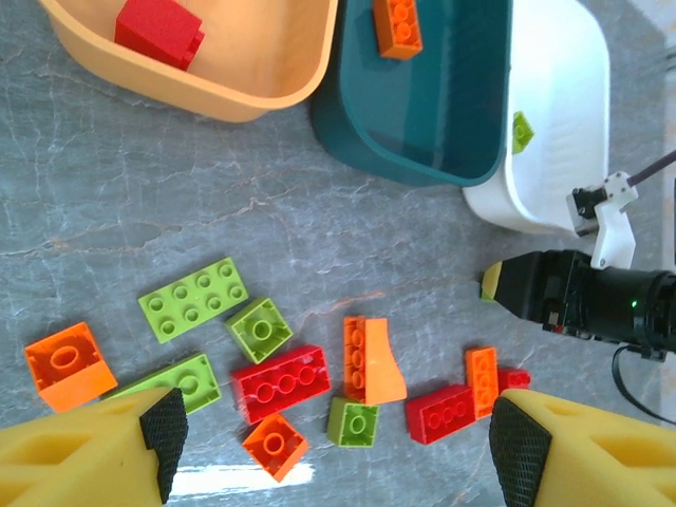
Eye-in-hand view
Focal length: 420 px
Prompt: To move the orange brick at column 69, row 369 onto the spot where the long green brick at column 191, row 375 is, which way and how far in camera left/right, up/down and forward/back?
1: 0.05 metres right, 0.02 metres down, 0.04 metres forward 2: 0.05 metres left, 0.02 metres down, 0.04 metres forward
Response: 1

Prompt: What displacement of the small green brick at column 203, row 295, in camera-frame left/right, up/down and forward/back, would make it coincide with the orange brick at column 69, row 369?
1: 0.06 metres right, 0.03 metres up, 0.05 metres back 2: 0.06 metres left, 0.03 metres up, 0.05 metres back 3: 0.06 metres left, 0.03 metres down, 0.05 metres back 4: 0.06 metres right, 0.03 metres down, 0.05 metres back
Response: 3

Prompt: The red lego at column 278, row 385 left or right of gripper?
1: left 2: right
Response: 1

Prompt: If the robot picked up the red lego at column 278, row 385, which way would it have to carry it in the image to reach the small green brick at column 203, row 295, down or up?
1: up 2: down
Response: 1

